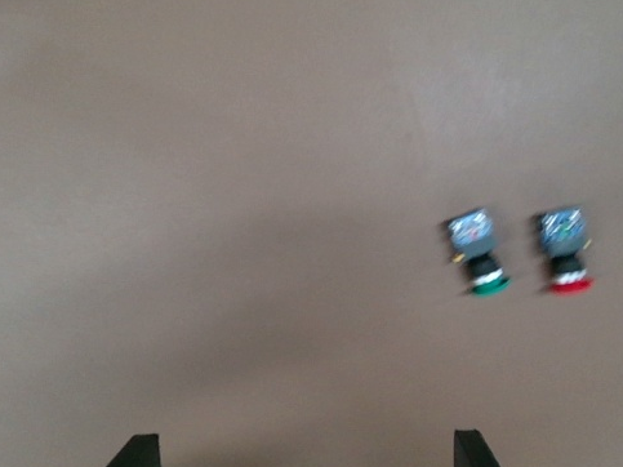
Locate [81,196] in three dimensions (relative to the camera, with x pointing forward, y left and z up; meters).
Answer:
(0.522, 0.233, 0.037)

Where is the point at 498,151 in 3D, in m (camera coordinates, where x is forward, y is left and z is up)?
(0.464, -0.176, 0.077)

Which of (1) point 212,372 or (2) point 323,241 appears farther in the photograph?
(1) point 212,372

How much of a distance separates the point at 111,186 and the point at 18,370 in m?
0.24

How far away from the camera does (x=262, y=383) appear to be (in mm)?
527

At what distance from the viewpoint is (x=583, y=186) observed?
1.505 ft

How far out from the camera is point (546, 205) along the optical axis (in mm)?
465

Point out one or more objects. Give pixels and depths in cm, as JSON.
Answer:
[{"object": "green button", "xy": [480, 258], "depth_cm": 45.7}, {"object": "red button", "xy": [564, 258], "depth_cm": 44.6}]

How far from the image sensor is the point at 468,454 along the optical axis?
127mm

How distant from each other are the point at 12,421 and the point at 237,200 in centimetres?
36.7

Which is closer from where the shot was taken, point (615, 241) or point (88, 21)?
point (615, 241)

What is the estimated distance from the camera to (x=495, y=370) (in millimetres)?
493

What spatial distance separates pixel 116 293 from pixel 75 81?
0.702ft

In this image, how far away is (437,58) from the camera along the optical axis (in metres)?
0.46

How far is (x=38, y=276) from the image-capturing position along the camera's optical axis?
1.774 ft

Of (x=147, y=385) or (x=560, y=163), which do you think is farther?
(x=147, y=385)

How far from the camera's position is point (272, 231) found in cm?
50.2

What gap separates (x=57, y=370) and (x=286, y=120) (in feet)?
1.21
